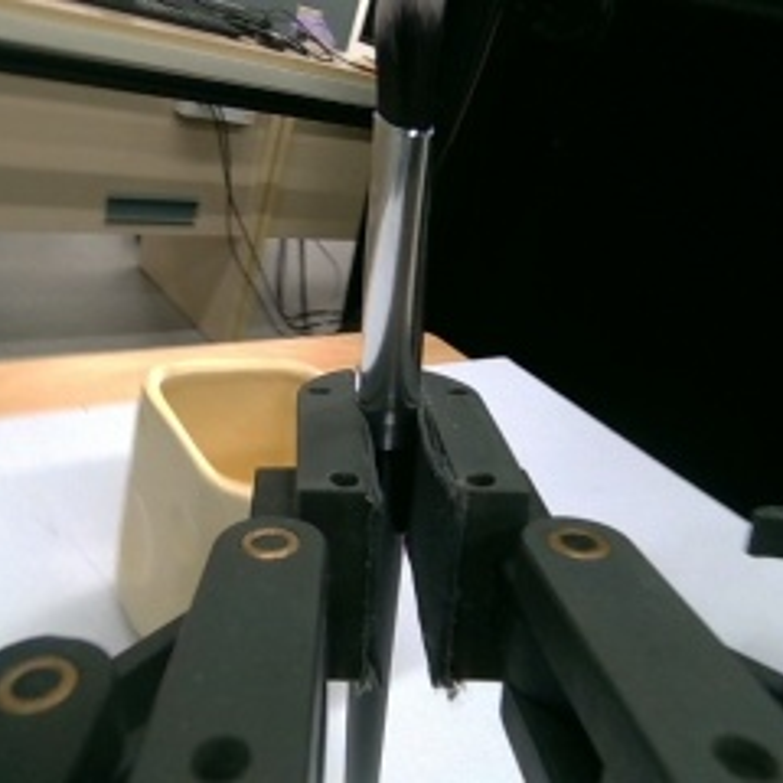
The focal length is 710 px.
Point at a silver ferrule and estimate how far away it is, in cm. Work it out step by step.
Location: (393, 291)
Edges: (386, 448), (401, 129)
Span in the image = sqrt((401 - 386)^2 + (448 - 129)^2) = 319 px
Real span ≈ 4.1 cm
Depth = focal length * real span / span in the image = 710 * 4.1 / 319 = 9.1 cm
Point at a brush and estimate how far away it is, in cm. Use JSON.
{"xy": [393, 344], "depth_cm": 9.3}
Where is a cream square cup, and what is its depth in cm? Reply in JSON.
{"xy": [216, 402], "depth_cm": 29.2}
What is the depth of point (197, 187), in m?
1.540
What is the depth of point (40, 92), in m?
1.268
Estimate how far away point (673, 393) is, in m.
1.193
